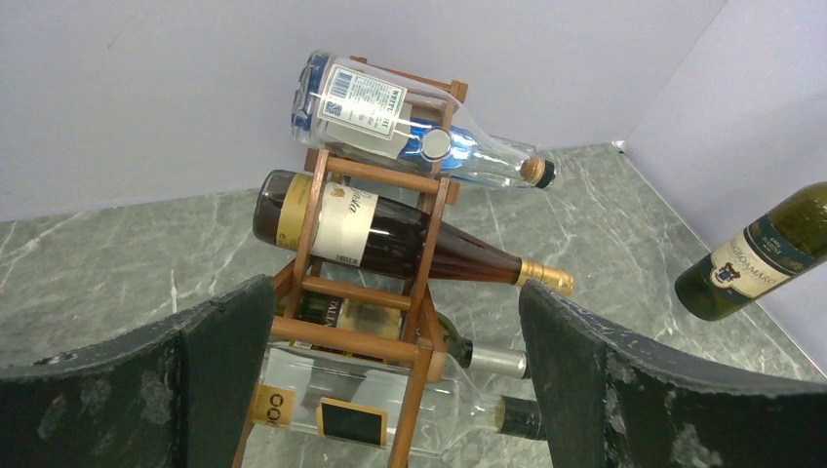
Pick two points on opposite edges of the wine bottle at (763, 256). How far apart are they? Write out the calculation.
Real size ~ 7.4 cm
Opposite edges: (745, 228), (782, 284)
Apparent size = sqrt((782 - 745)**2 + (284 - 228)**2) = 67 px
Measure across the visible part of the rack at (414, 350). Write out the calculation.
Real size ~ 12.4 cm
Opposite edges: (287, 303), (436, 314)
Apparent size = sqrt((436 - 287)**2 + (314 - 303)**2) = 149 px
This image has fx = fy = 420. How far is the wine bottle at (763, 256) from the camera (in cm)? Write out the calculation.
Distance from the camera = focal length * real size / apparent size = 420 * 7.4 / 67 = 46.4 cm
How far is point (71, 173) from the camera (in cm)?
49.8
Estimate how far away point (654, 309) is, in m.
0.620
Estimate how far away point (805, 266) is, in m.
0.459
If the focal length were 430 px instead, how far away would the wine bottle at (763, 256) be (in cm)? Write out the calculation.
Distance from the camera = focal length * real size / apparent size = 430 * 7.4 / 67 = 47.5 cm
